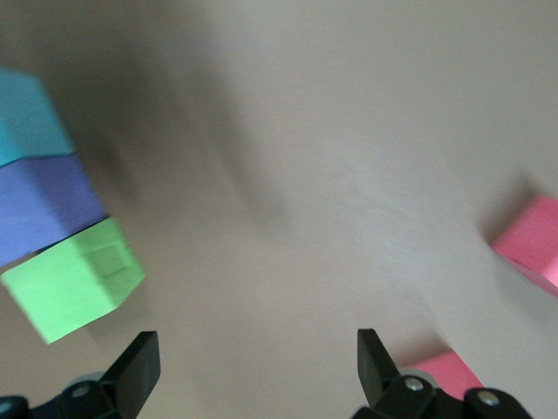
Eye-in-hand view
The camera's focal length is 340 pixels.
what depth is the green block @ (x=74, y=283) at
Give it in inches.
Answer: 9.2 inches
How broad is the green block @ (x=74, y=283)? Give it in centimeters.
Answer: 5.8 centimeters
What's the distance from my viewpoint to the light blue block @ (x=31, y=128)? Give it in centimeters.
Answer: 24.3 centimeters
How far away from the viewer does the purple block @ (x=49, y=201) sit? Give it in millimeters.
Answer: 231 millimeters
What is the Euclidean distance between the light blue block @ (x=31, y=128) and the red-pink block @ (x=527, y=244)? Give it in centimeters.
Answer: 38.1 centimeters
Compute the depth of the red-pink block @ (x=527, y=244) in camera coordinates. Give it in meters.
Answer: 0.257 meters
